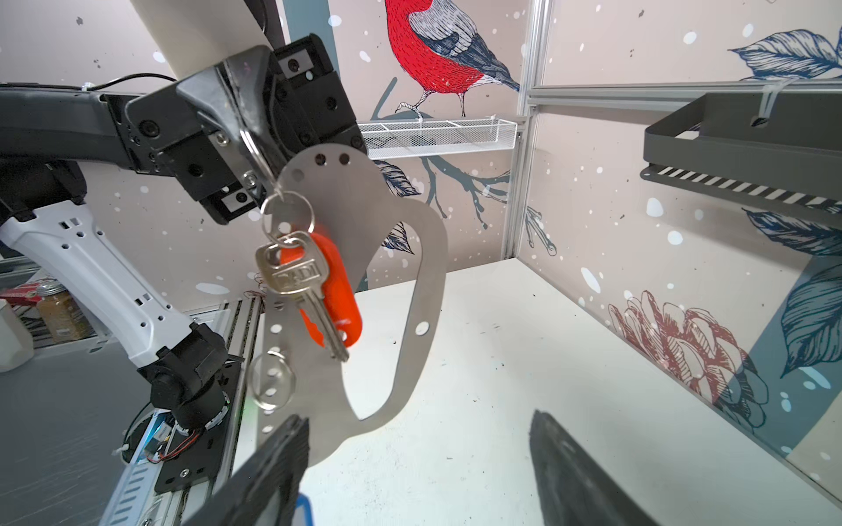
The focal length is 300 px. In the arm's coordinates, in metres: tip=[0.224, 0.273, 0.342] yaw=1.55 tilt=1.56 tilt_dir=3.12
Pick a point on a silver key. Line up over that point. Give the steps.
Silver key: pixel (294, 273)
Going straight down, the gripper lands: below the image
Offset right in the image: about -0.045 m
Offset up in the image: about 0.032 m
Image right, in the arm's axes = (cos(yaw), sin(yaw)) = (cos(1.55), sin(1.55)) = (0.021, 1.000)
Image up, in the arm's axes = (-sin(yaw), cos(yaw)) = (-1.000, 0.021)
Move = offset right * image right + offset up * image up = -0.045 * (0.021, 1.000) + 0.032 * (-1.000, 0.021) = (-0.033, -0.044) m
Target = tip + move = (0.224, 0.273) + (-0.033, -0.044) = (0.191, 0.229) m
Distance to move = sqrt((-0.033)^2 + (-0.044)^2) = 0.055 m
Lined up to begin with (within 0.02 m)? 0.055 >= 0.02, so no
